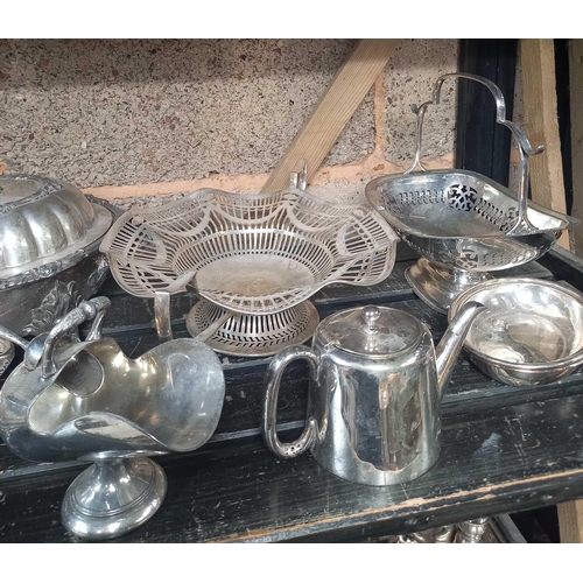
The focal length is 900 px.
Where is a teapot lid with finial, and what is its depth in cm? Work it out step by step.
Position in the image: (371, 331)
Edges: (318, 330), (423, 331)
Size in pixels = sqrt((423 - 318)^2 + (331 - 330)^2) = 105 px
Physical size ≈ 8.4 cm
Distance from the camera = focal length * physical size / size in pixels = 900 * 8.4 / 105 = 72.0 cm
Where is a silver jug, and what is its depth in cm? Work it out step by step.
Position in the image: (370, 393)
Edges: (281, 456), (475, 302)
Size in pixels = sqrt((475 - 281)^2 + (456 - 302)^2) = 248 px
Physical size ≈ 19.6 cm
Distance from the camera = focal length * physical size / size in pixels = 900 * 19.6 / 248 = 71.1 cm
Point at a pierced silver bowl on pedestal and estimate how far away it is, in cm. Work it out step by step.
Position in the image: (464, 216)
Edges: (371, 181), (546, 251)
Size in pixels = sqrt((546 - 371)^2 + (251 - 181)^2) = 188 px
Physical size ≈ 20.1 cm
Distance from the camera = focal length * physical size / size in pixels = 900 * 20.1 / 188 = 96.2 cm
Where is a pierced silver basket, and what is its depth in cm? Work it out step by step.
Position in the image: (247, 252)
Edges: (110, 257), (394, 247)
Size in pixels = sqrt((394 - 110)^2 + (257 - 247)^2) = 284 px
Physical size ≈ 28.4 cm
Distance from the camera = focal length * physical size / size in pixels = 900 * 28.4 / 284 = 90.0 cm
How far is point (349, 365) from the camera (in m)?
0.699
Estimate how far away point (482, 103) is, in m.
1.080
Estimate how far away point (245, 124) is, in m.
1.041
